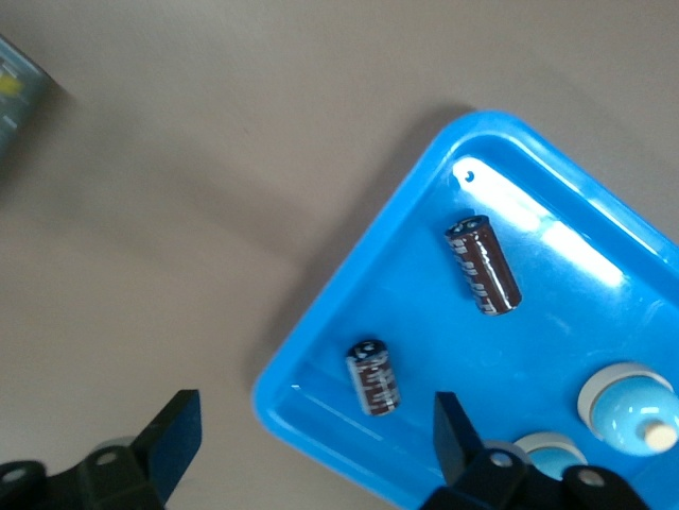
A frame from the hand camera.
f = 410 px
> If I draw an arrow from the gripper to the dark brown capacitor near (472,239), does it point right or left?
right
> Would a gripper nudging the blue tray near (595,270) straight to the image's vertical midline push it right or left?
left
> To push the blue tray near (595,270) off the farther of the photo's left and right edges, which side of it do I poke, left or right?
right
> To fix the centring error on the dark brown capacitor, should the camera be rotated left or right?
right
